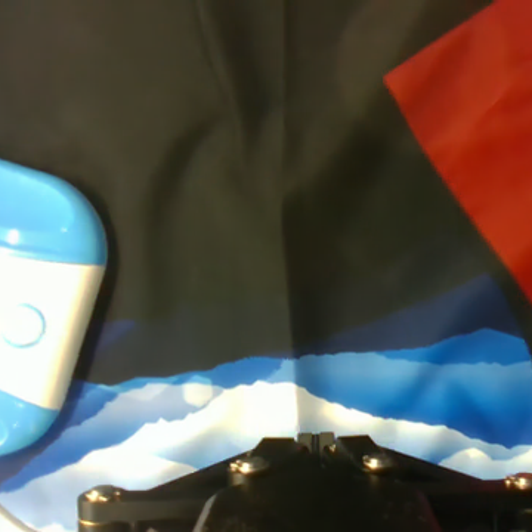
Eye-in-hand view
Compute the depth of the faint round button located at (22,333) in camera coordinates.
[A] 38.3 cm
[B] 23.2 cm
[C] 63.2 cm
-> A
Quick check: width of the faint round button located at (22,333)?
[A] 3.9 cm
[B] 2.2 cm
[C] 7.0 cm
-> B
